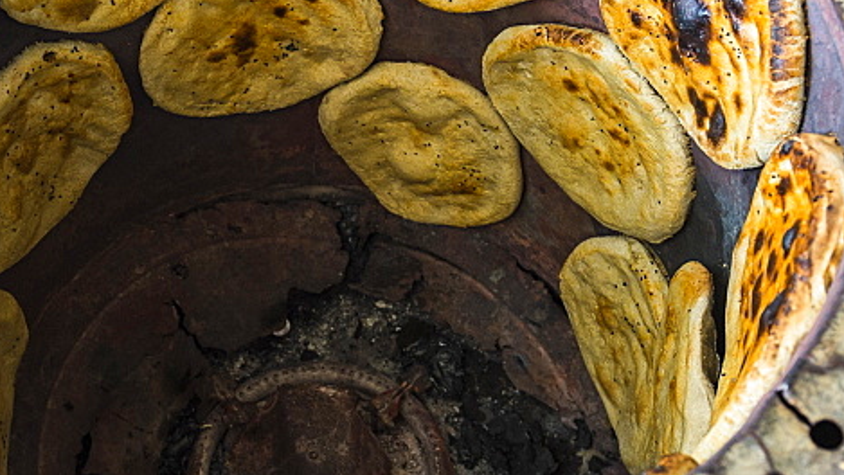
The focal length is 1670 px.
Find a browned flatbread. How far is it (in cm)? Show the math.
Pixel: (780, 274)
Edges: (708, 457), (826, 137)
Apparent span = sqrt((826 - 708)^2 + (457 - 137)^2) = 341 px
Actual span ≈ 15.8 cm
Distance = focal length * actual span / apparent span = 1670 * 15.8 / 341 = 77.4 cm
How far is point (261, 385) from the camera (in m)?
1.184
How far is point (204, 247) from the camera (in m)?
1.177
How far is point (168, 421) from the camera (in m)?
1.164
